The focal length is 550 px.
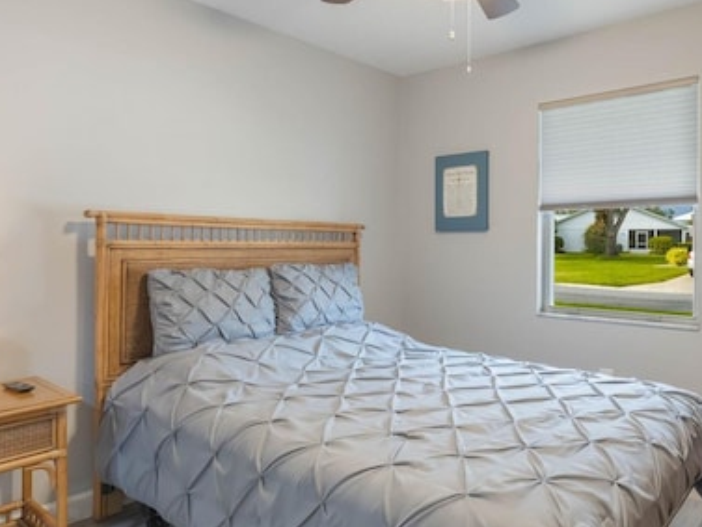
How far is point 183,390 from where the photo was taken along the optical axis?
89.9 inches

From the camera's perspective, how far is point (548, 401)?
1.98 metres

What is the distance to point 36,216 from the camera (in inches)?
104

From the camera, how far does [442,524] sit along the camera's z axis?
1.29m

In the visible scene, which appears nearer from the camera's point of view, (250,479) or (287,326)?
(250,479)

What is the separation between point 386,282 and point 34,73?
8.14 feet

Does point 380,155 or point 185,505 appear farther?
point 380,155

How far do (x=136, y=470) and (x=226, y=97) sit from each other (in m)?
2.00

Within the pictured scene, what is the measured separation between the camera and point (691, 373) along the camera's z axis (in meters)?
2.80

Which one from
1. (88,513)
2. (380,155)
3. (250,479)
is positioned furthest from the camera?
(380,155)

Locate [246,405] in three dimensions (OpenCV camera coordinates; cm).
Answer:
(-36, 50, 206)

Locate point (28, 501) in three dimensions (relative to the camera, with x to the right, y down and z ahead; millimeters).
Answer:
(-1304, 977, 2516)

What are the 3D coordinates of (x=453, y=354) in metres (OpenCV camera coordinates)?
(0.53, 0.46, 2.76)

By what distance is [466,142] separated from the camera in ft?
12.5

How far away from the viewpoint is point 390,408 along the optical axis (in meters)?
1.97

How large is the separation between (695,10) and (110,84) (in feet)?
9.98

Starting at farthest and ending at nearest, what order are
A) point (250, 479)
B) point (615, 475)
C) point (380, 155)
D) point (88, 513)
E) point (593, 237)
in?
point (380, 155) > point (593, 237) > point (88, 513) > point (250, 479) > point (615, 475)

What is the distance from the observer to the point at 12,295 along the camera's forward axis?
261 cm

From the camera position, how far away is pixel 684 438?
1.75m

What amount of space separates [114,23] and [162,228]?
3.37 ft

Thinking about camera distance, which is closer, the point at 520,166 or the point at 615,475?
the point at 615,475

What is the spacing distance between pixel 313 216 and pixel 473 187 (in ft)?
3.69

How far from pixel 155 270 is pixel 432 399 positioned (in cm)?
151
